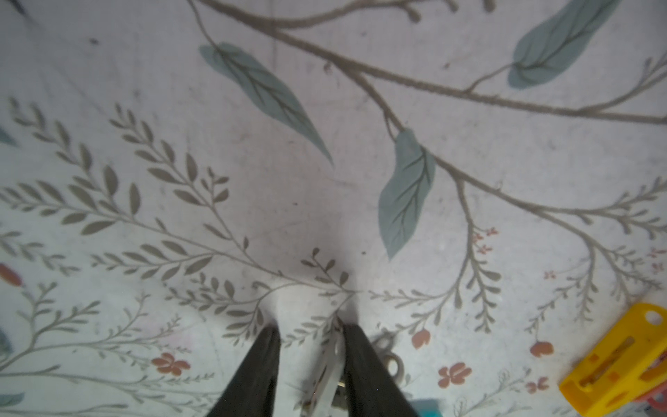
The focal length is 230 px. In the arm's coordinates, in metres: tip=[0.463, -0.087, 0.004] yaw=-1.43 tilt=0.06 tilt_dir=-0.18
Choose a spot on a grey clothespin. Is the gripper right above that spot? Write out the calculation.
Grey clothespin: pixel (329, 361)
Going straight down, the gripper lands at: (317, 334)
Gap right in the image ≈ 0.005 m
Gap up in the image ≈ -0.009 m
Image right, in the arm's axes = (cos(yaw), sin(yaw)) = (cos(-1.43), sin(-1.43)) = (0.140, -0.990)
Image up, in the arm's axes = (-sin(yaw), cos(yaw)) = (0.990, 0.140)
Move = gap right × image right + gap up × image up = 0.005 × (0.140, -0.990) + (-0.009) × (0.990, 0.140) = (-0.008, -0.006) m
New position = tip + move = (0.463, -0.087) + (-0.008, -0.006) = (0.455, -0.093) m
Length of the move = √((-0.008)² + (-0.006)²) = 0.010 m
Lined up (within 0.02 m)? 0.010 < 0.02, so yes
